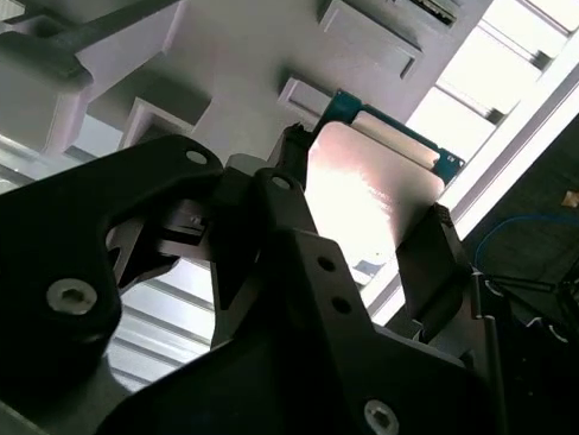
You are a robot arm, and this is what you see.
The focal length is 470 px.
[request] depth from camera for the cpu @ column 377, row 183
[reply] 14.8 cm
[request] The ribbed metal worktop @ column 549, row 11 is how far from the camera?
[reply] 24.7 cm
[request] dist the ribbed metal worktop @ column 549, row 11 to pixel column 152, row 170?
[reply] 24.9 cm
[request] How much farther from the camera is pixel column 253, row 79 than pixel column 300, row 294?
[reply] 19.5 cm
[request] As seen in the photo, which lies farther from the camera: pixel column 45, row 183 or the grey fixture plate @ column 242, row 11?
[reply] the grey fixture plate @ column 242, row 11
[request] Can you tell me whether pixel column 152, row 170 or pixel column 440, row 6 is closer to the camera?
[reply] pixel column 152, row 170
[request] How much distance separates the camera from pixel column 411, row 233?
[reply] 15.6 cm
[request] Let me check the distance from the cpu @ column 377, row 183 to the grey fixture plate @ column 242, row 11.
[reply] 15.7 cm
